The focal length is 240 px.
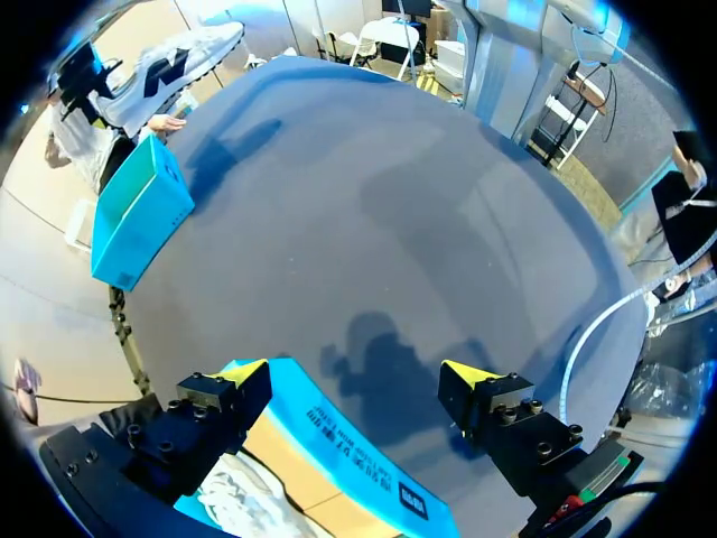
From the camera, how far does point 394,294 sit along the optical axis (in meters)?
0.335

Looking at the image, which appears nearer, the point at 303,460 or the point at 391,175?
the point at 303,460

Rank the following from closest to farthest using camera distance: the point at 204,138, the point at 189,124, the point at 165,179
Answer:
the point at 165,179, the point at 204,138, the point at 189,124

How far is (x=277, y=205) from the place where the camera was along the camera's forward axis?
40.7 cm

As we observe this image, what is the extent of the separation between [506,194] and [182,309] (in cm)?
66.4

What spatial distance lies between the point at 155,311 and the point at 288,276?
348 mm

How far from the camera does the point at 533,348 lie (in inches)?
11.11

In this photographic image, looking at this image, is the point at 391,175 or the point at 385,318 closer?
the point at 385,318

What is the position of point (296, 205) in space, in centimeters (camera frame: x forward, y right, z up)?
(40.1, -10.7, 12.2)

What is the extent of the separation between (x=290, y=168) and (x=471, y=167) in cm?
35.8

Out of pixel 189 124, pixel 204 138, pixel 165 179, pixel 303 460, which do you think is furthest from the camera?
pixel 189 124

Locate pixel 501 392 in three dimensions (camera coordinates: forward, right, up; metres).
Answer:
(0.064, 0.051, -0.042)

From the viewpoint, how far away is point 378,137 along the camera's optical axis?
434 mm

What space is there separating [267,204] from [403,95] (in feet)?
1.462

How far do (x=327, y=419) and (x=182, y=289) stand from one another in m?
0.374

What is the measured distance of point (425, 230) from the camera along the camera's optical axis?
1.180ft

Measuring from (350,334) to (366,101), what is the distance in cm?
54.4

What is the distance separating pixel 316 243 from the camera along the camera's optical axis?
373 mm

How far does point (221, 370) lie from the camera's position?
327mm

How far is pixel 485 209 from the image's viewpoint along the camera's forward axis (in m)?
0.359

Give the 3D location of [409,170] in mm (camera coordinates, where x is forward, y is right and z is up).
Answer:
(398, 97, 189)

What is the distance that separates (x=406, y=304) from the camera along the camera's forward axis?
1.080 ft

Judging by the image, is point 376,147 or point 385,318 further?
point 376,147
